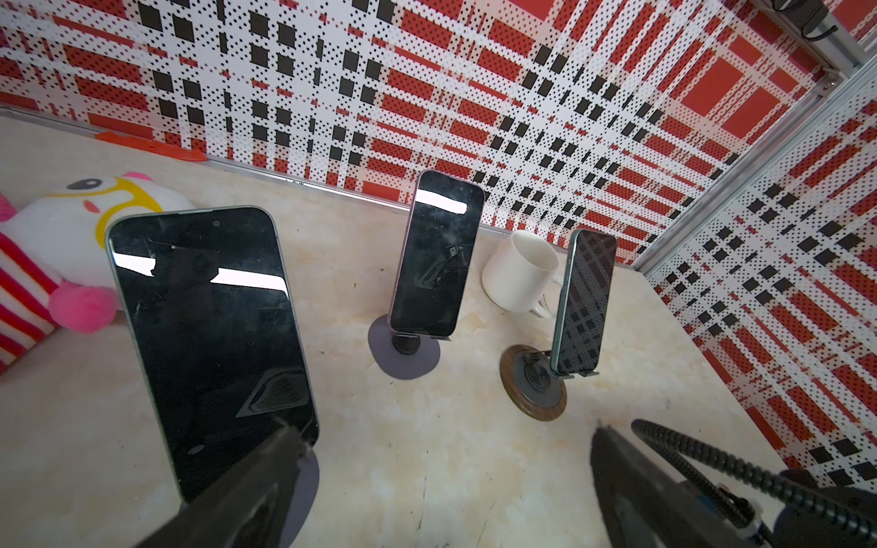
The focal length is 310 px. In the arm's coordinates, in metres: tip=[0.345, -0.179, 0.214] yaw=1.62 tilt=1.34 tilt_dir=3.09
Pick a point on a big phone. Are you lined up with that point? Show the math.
Big phone: at (208, 342)
Where the gripper would land if lowered vertically: below the picture
Gap right in the picture ≈ -0.102 m
Gap up in the picture ≈ 0.065 m
Picture right, in the arm's axes = (cos(yaw), sin(yaw)) = (cos(1.62), sin(1.62)) = (-0.049, 0.999)
Picture up, in the arm's axes = (-sin(yaw), cos(yaw)) = (-0.999, -0.049)
Move = gap right × picture right + gap up × picture up = -0.102 × (-0.049, 0.999) + 0.065 × (-0.999, -0.049) = (-0.060, -0.105) m
Target = tip + move = (0.345, -0.179) + (-0.060, -0.105) = (0.285, -0.284) m
Distance to move = √((-0.060)² + (-0.105)²) = 0.121 m
Lined up (within 0.02 m)? 0.121 ≥ 0.02, so no
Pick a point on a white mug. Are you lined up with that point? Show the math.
White mug: at (517, 276)
Where the gripper would land if lowered vertically: below the picture
Gap right in the picture ≈ 0.165 m
Gap up in the picture ≈ 0.275 m
Picture right, in the arm's axes = (cos(yaw), sin(yaw)) = (cos(1.62), sin(1.62)) = (-0.049, 0.999)
Picture up, in the arm's axes = (-sin(yaw), cos(yaw)) = (-0.999, -0.049)
Move = gap right × picture right + gap up × picture up = 0.165 × (-0.049, 0.999) + 0.275 × (-0.999, -0.049) = (-0.283, 0.151) m
Target = tip + move = (0.345, -0.179) + (-0.283, 0.151) = (0.062, -0.028) m
Distance to move = √((-0.283)² + 0.151²) = 0.321 m
Lined up (within 0.02 m)? 0.321 ≥ 0.02, so no
